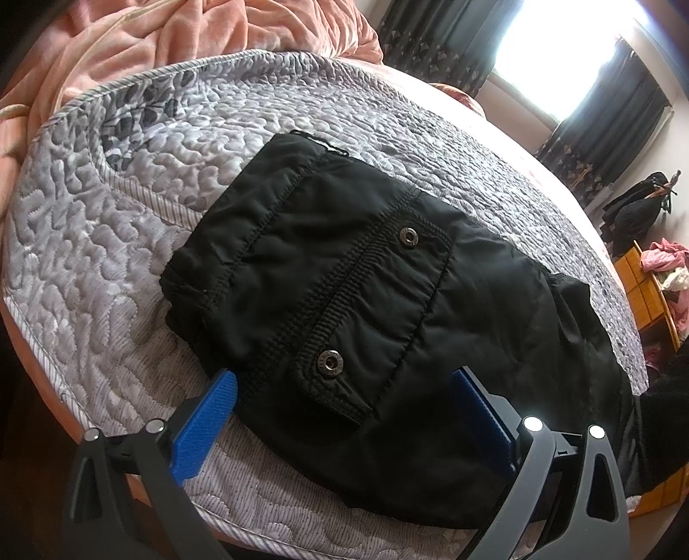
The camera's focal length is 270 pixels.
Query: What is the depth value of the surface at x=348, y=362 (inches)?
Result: 4.4 inches
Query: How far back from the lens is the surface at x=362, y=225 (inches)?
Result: 5.5 inches
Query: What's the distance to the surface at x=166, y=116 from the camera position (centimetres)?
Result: 19.3 centimetres
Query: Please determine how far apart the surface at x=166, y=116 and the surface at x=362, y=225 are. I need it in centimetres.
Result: 26.6 centimetres
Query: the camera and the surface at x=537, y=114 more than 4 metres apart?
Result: Nope
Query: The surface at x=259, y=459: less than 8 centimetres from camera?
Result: Nope
